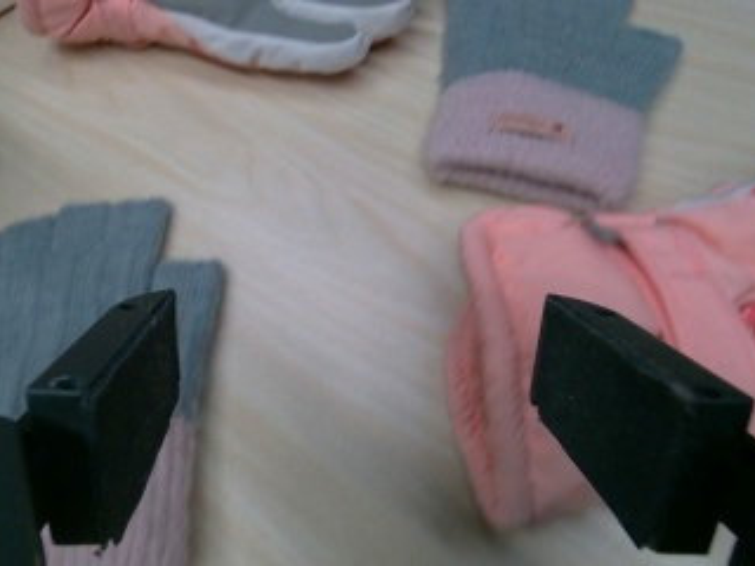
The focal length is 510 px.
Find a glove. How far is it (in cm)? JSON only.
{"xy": [555, 74], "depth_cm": 23.8}
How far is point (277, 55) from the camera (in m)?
0.244
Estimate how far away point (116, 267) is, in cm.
20.1
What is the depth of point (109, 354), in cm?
7.4
